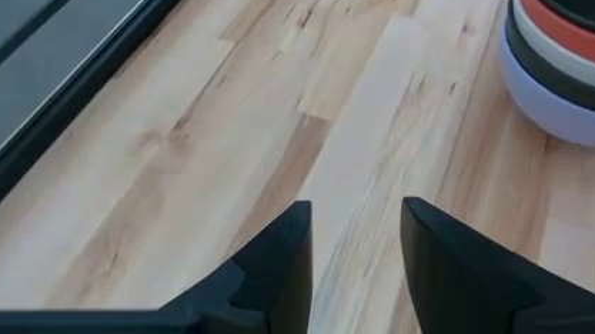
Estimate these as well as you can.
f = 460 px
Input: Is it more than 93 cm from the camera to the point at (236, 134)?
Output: No
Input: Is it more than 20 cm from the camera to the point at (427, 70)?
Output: Yes
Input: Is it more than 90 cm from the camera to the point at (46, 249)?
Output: No
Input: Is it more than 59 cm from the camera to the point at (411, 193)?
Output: No
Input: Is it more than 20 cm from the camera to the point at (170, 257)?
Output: Yes
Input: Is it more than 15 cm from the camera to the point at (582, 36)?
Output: Yes
